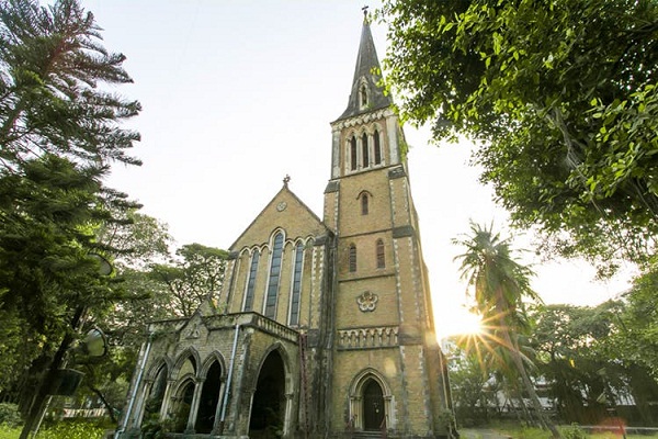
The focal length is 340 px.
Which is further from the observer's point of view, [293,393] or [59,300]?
[293,393]

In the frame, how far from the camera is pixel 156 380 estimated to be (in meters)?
14.2

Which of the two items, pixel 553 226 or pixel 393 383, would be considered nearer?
pixel 553 226

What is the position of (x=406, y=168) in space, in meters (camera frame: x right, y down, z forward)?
(5.06, -3.34, 22.33)

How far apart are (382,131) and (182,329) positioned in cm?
1694

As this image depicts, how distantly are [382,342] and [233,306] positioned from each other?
28.5ft

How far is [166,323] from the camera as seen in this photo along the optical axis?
14.9 m

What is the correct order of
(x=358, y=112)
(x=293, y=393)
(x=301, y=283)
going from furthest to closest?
(x=358, y=112) > (x=301, y=283) > (x=293, y=393)

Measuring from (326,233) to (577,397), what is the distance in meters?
28.6

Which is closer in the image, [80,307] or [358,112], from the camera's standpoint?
[80,307]

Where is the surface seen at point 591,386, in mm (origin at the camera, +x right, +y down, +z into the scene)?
(23331, 14856, 30281)

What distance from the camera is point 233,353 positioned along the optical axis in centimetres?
1247

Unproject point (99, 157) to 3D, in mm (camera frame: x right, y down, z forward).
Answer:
(-4820, -1300, 7152)

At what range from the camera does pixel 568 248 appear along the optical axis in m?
11.4

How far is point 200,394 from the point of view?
1244 centimetres

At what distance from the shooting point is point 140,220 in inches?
990

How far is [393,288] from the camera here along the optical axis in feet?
57.2

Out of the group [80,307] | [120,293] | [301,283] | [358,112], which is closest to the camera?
[80,307]

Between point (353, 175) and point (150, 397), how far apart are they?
15892 mm

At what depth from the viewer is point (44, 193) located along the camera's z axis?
6.21 meters

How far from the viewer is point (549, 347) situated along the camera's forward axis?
32312 millimetres

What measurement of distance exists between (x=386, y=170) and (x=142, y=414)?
1731 centimetres

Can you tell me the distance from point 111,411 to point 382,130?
1038 inches
